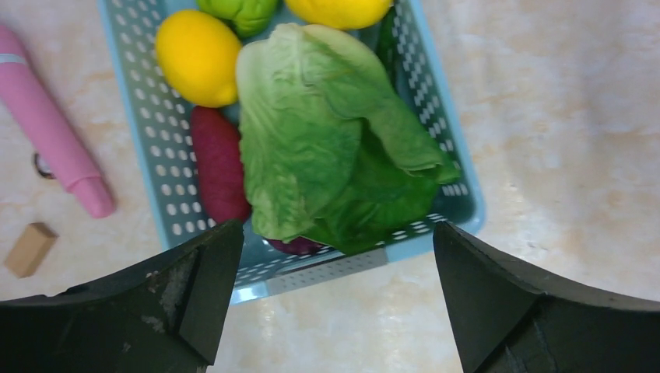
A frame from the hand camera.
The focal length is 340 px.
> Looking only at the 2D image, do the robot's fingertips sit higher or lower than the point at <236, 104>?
lower
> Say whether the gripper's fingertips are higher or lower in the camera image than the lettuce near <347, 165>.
lower
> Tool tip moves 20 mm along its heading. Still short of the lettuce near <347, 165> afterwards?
yes
